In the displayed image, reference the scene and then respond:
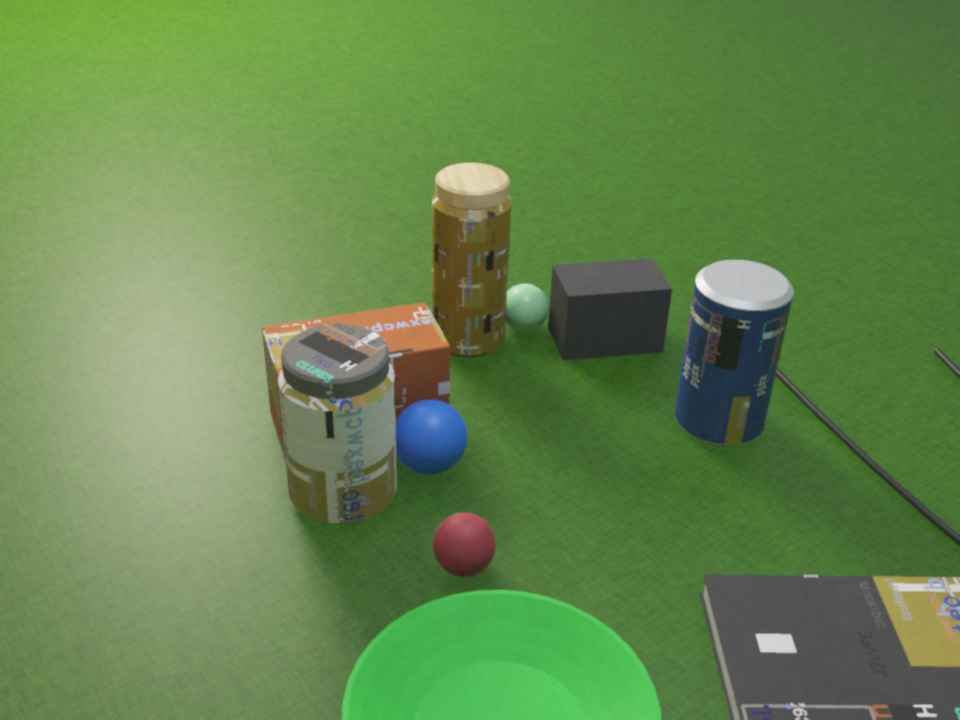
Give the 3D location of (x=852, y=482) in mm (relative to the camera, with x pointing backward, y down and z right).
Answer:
(-750, 85, 260)

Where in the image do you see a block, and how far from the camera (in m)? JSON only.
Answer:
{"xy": [608, 308], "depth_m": 0.847}

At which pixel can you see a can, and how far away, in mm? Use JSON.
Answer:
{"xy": [732, 351], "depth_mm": 730}

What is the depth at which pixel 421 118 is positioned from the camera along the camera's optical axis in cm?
129.7

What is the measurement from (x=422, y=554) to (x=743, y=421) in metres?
0.25

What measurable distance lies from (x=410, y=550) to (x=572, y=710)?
0.15 meters

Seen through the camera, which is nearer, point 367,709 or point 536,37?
point 367,709

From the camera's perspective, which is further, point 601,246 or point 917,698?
point 601,246

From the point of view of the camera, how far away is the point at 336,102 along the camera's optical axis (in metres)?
1.33

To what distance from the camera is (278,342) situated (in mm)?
739

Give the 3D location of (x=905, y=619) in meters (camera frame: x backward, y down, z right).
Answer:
(-0.622, 0.150, 0.246)

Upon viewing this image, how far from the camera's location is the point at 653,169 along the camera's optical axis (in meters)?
1.19

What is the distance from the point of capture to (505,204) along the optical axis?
80.7 centimetres

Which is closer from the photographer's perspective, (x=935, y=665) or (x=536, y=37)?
(x=935, y=665)

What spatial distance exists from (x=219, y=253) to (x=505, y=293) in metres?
0.31

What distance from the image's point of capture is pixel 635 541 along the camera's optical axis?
0.69m

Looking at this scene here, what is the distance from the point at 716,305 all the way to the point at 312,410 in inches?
10.93

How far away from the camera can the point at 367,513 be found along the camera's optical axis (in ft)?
2.28

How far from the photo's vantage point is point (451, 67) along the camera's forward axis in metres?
1.46
